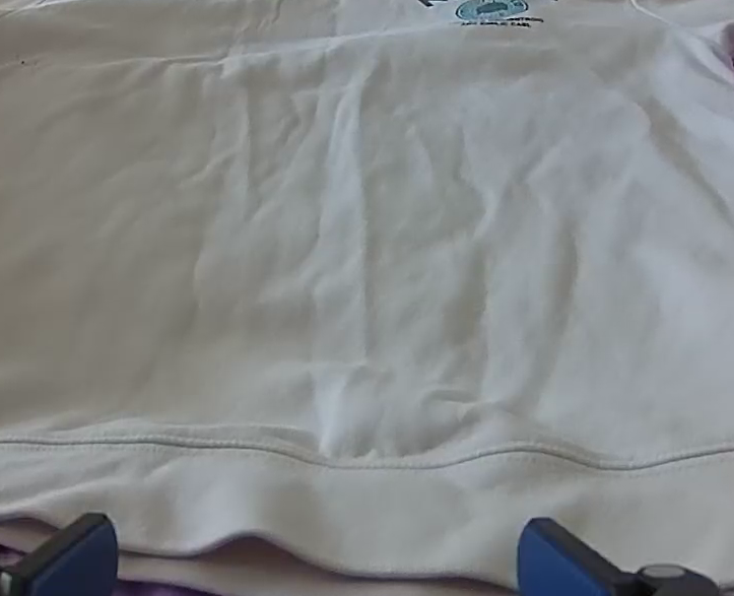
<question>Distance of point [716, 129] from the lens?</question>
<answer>348 mm</answer>
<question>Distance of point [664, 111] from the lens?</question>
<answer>372 mm</answer>
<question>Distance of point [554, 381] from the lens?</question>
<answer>264 mm</answer>
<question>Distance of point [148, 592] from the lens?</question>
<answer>189 mm</answer>
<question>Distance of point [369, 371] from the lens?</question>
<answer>276 mm</answer>
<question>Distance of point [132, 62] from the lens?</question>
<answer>439 mm</answer>
